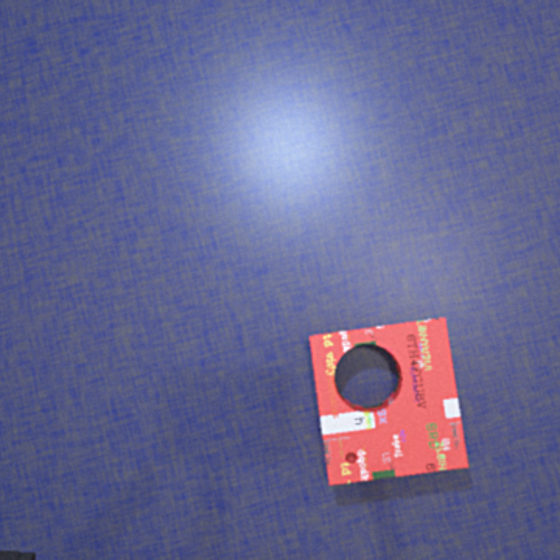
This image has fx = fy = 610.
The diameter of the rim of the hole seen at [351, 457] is 0.6cm.
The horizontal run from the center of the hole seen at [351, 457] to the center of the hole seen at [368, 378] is 4.2cm.
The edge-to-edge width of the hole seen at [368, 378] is 3.6cm.
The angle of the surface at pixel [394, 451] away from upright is 90°.
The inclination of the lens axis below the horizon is 82°.
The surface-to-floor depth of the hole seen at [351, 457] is 0.6cm.
